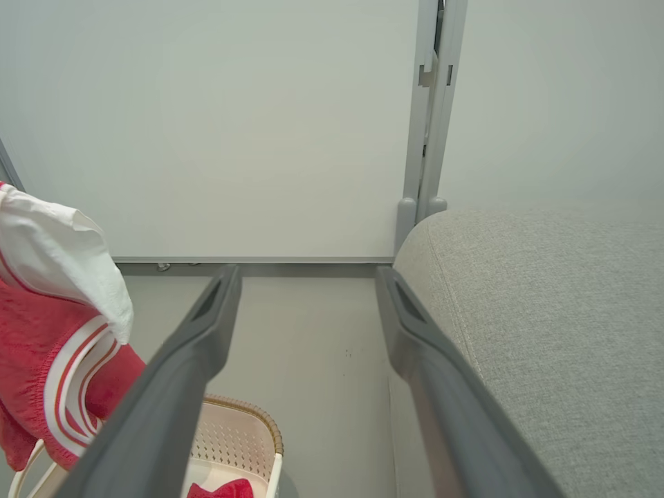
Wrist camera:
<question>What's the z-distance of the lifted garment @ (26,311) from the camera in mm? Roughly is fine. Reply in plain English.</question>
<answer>Somewhere near 210 millimeters.</answer>
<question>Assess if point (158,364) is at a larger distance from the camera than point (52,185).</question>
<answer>no</answer>
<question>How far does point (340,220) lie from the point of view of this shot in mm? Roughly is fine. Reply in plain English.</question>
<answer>809 millimeters from the camera.</answer>
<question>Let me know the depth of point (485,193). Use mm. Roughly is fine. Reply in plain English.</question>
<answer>It's about 761 millimeters away.</answer>
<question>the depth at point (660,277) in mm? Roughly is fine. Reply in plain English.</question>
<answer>Close to 316 millimeters.</answer>
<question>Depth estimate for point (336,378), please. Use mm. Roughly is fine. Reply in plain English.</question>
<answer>It's about 650 millimeters away.</answer>
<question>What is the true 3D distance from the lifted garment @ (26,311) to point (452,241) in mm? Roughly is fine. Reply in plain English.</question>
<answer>They're about 416 millimeters apart.</answer>
